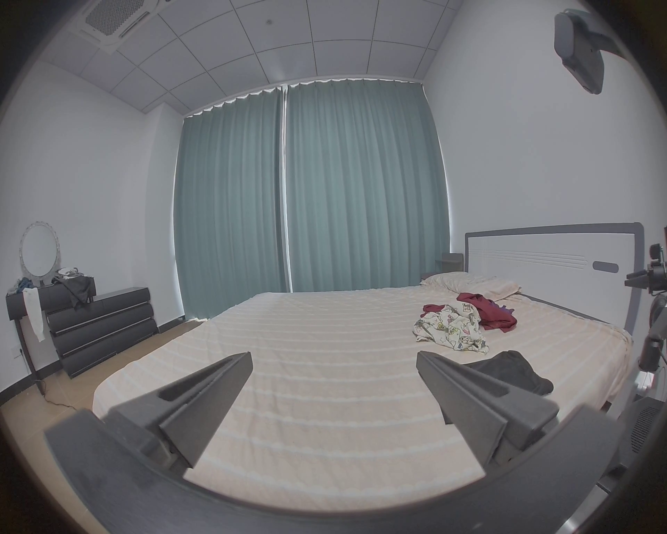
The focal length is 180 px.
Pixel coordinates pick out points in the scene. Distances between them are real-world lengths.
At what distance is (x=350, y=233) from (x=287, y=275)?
789mm

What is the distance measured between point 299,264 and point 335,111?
5.858ft

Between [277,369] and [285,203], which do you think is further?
[285,203]

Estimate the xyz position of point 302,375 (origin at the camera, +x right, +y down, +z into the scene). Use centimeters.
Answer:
(-9.0, 33.5, 50.2)

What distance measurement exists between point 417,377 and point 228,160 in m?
2.512

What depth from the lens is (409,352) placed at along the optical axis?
1.868 feet

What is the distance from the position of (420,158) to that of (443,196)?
1.618 feet

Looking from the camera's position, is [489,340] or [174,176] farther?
[174,176]

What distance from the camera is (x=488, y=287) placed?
911 millimetres

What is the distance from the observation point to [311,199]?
178.8 cm

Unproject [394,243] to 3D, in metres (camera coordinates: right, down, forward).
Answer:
(0.646, -0.239, 1.813)

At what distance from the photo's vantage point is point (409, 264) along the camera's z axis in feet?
6.048

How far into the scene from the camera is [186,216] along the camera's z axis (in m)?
1.841

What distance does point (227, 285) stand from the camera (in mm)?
1927

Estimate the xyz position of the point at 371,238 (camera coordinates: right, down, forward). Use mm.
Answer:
(405, -292, 1812)

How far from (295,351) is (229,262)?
5.469 feet

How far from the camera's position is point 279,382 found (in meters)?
0.466

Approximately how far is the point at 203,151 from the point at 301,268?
1.979m

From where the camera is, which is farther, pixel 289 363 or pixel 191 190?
pixel 191 190

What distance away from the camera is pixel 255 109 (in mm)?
1668

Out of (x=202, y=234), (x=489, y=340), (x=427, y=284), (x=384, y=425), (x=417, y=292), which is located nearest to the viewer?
(x=384, y=425)

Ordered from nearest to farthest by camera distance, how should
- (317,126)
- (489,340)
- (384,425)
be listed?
(384,425) → (489,340) → (317,126)

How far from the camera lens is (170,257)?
1792mm
